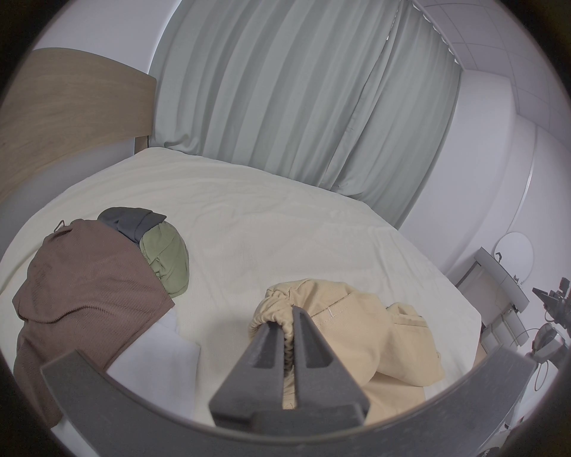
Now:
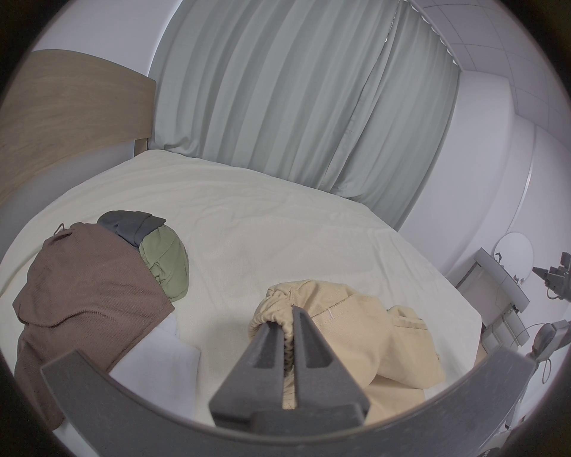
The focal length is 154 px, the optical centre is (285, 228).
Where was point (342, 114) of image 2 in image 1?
[343, 112]
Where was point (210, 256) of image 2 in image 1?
[210, 252]
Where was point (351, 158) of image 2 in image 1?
[352, 156]
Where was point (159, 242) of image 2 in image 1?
[160, 238]
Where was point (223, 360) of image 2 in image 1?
[223, 356]
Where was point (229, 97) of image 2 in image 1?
[229, 95]
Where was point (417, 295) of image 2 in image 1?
[417, 293]
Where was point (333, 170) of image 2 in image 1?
[334, 168]
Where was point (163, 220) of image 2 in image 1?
[164, 217]
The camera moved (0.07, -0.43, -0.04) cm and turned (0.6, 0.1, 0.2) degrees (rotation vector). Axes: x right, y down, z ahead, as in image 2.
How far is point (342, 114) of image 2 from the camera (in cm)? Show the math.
In image 1: (343, 112)
Lens distortion: too large to triangulate
Depth by eye ≈ 101.5 cm
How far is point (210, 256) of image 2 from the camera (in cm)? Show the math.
In image 1: (210, 252)
Lens distortion: small
Corrected for the turn = (210, 252) rotated by (-0.6, -0.1, -0.2) degrees = (210, 254)
Shift in y = 254 - 256 = -2 px, too small to triangulate
Depth by eye ≈ 30.5 cm
